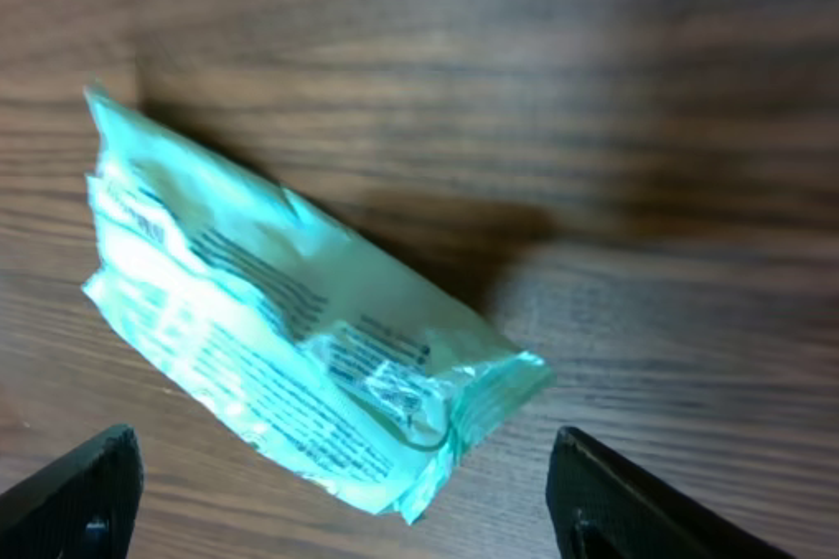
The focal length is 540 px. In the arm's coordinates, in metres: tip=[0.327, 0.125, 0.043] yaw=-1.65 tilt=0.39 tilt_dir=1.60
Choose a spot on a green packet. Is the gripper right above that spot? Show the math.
Green packet: pixel (351, 370)
Going straight down, the gripper lands at: (381, 380)
Gap right in the picture ≈ -0.006 m
Gap up in the picture ≈ 0.001 m
Picture right, in the arm's axes = (cos(yaw), sin(yaw)) = (cos(-1.65), sin(-1.65)) = (-0.079, -0.997)
Picture up, in the arm's axes = (-sin(yaw), cos(yaw)) = (0.997, -0.079)
Move = gap right × picture right + gap up × picture up = -0.006 × (-0.079, -0.997) + 0.001 × (0.997, -0.079) = (0.001, 0.006) m
Goal = tip + move = (0.327, 0.125) + (0.001, 0.006) = (0.328, 0.131) m
Distance to move = √(0.001² + 0.006²) = 0.006 m
Lined up (within 0.02 m)? 0.006 < 0.02, so yes
